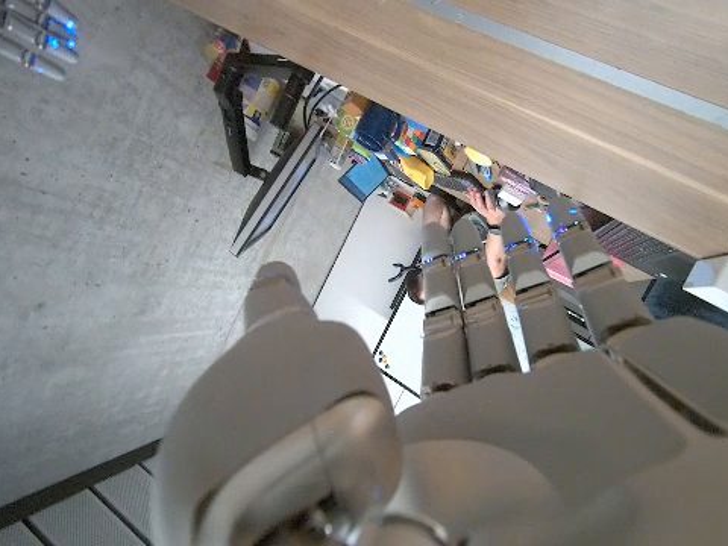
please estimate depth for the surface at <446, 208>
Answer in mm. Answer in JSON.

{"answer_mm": 1678}

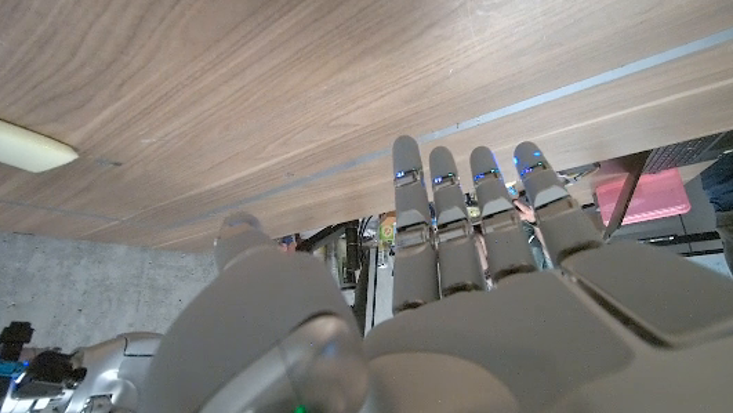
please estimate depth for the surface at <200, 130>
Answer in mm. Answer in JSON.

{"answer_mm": 369}

